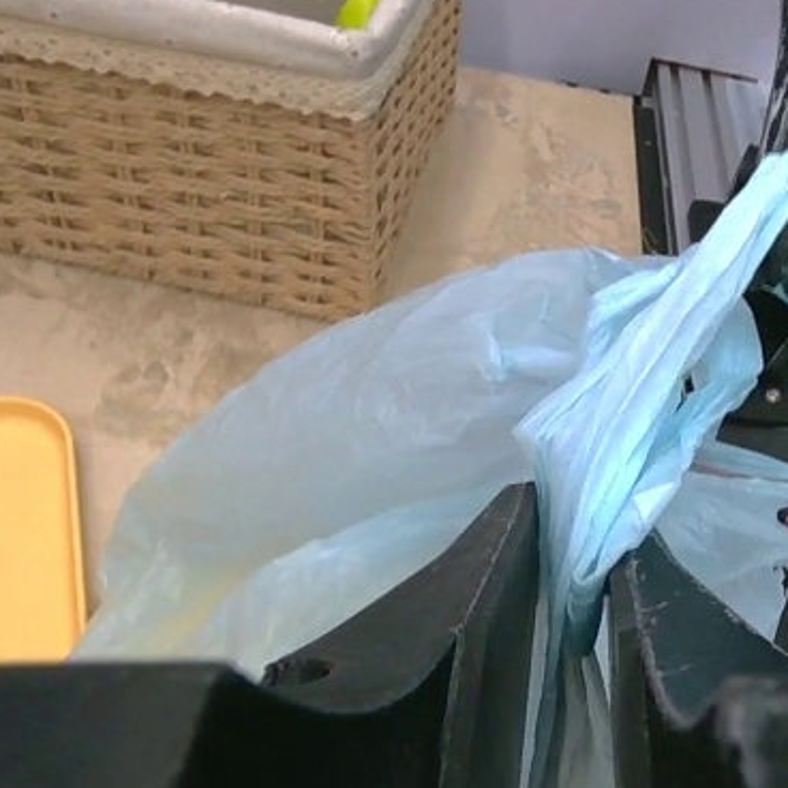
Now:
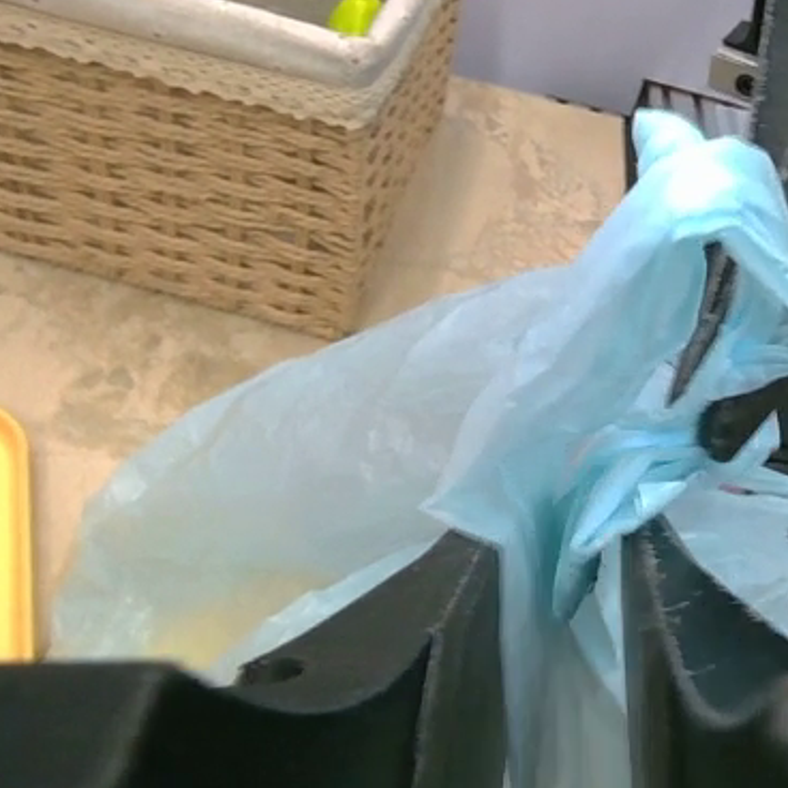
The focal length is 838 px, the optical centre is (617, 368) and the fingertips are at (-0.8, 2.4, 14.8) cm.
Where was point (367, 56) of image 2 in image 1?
[365, 49]
